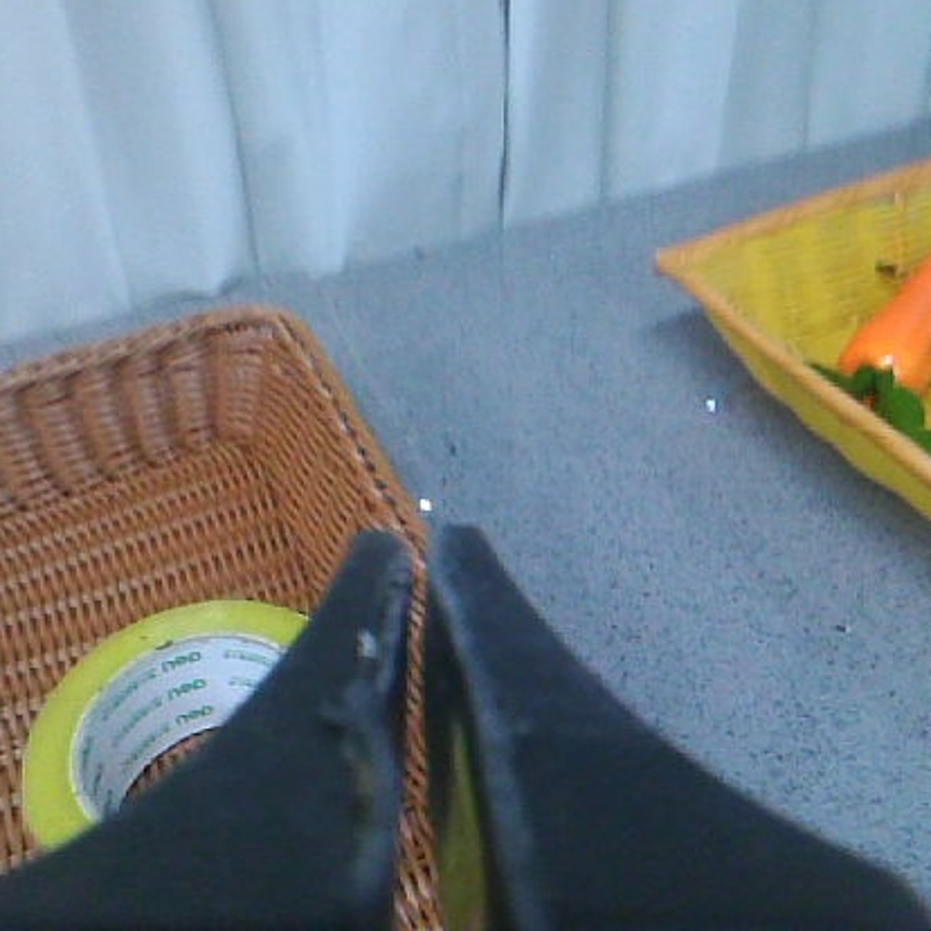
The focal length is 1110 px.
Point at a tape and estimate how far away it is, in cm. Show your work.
Location: (169, 678)
Edge pixels: (101, 642), (180, 741)
Apparent size = sqrt((180 - 101)**2 + (741 - 642)**2) = 127 px
Physical size ~ 4.5 cm
Distance = focal length * physical size / apparent size = 1110 * 4.5 / 127 = 39.3 cm
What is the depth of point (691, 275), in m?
0.552
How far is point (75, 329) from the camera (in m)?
0.662
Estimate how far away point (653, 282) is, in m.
0.669
